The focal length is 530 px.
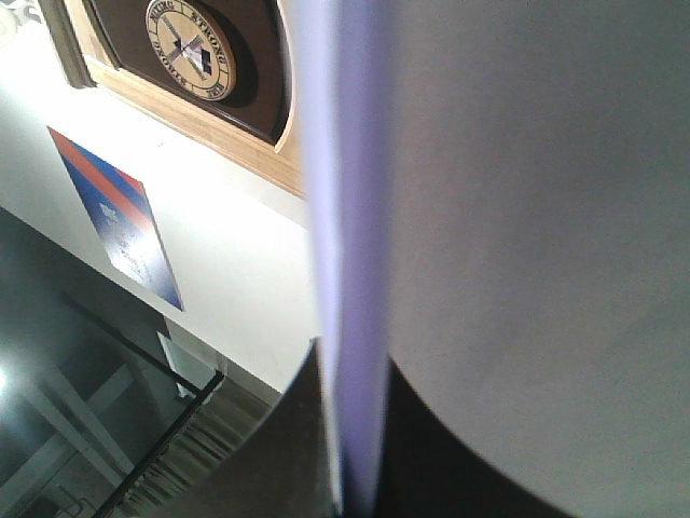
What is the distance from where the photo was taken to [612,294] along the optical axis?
0.417 metres

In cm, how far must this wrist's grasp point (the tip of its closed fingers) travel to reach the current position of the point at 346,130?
16.7

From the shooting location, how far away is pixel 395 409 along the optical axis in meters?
0.086

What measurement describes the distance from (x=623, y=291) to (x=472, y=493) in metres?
0.401

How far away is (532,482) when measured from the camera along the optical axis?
62.8cm

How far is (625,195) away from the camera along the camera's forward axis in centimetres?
36.0

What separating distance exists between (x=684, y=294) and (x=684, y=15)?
0.194 meters

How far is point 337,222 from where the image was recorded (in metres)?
0.254

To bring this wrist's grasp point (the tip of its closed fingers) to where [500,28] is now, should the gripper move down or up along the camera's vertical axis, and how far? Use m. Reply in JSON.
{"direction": "up", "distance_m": 0.164}

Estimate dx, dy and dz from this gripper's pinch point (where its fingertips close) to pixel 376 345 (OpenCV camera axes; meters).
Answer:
(0.022, 0.038, 0.237)

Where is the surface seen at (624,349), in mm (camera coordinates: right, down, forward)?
(233, 86, 447)

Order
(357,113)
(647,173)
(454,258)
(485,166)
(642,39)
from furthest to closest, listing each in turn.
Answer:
1. (454,258)
2. (485,166)
3. (647,173)
4. (642,39)
5. (357,113)

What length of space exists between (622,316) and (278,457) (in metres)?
0.426

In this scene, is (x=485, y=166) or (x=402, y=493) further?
(x=485, y=166)

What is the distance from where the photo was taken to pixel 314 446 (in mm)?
75

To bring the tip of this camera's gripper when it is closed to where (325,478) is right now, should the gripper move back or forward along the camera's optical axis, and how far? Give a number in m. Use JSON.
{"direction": "back", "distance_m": 0.054}

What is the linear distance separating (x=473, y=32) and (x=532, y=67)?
4.3 cm

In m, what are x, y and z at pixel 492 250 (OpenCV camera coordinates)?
(0.125, 0.005, 0.453)

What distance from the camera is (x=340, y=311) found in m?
0.090

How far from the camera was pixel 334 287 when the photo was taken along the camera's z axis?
96 mm

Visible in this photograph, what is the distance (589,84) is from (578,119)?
0.078 ft

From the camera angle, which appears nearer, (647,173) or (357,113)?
(357,113)

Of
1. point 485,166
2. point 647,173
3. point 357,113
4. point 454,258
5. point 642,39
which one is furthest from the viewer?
point 454,258

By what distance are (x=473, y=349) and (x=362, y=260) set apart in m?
0.338

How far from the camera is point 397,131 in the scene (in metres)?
0.404

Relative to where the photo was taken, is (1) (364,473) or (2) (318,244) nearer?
(1) (364,473)

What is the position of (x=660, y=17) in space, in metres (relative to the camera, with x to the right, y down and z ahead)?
(0.168, -0.122, 0.285)
